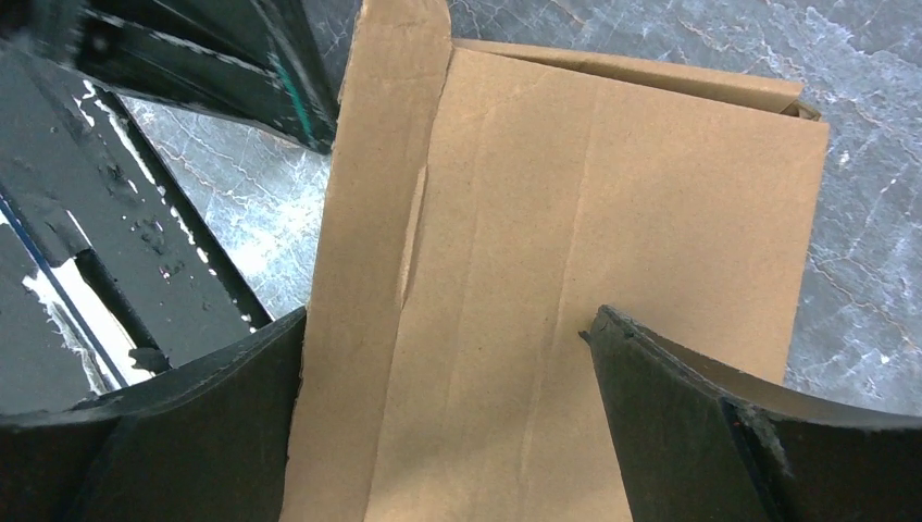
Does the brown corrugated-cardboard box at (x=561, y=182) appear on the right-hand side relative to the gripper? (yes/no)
yes
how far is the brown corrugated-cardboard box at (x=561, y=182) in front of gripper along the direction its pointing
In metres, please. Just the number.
0.033
